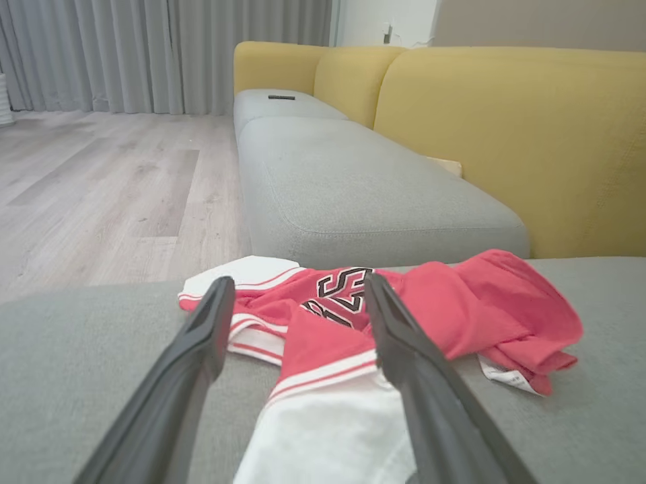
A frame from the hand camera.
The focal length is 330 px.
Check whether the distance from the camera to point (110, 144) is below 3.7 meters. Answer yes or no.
yes
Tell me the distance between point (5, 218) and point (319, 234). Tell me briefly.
My estimate is 1.321 meters.
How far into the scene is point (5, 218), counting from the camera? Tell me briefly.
It's 1.133 meters away.
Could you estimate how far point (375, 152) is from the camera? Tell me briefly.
Looks like 0.979 meters.
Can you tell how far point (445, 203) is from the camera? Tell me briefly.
That's 0.719 meters.
